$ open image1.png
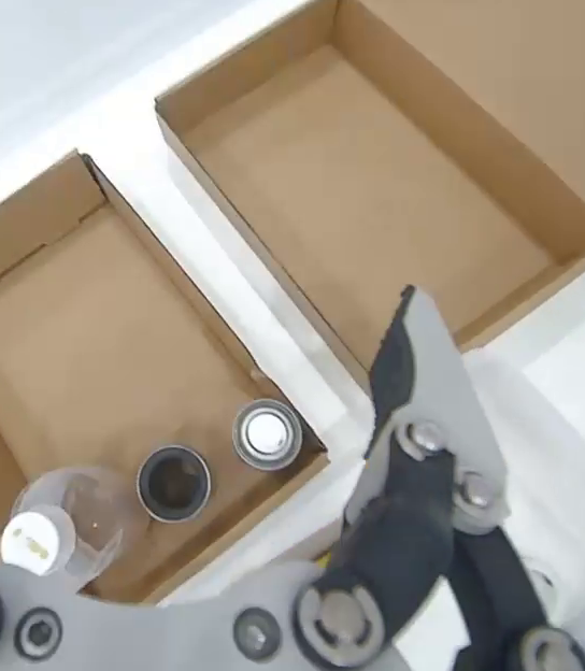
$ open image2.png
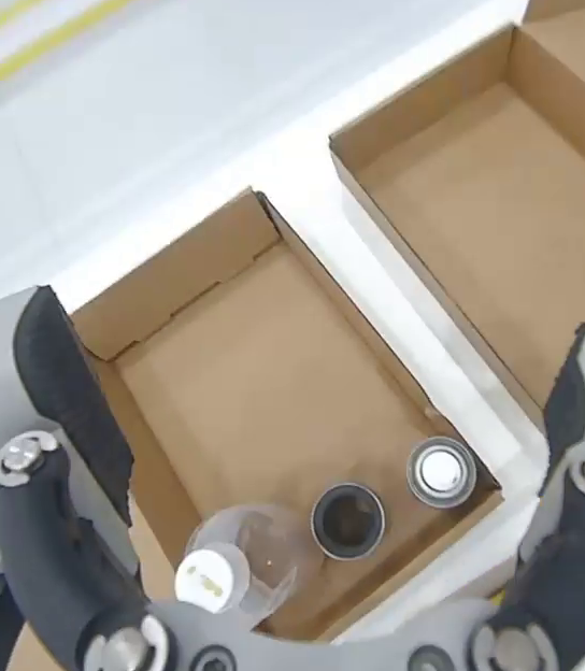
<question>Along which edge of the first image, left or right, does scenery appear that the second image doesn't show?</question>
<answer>Right.</answer>
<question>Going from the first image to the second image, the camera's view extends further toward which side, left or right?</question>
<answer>Left.</answer>
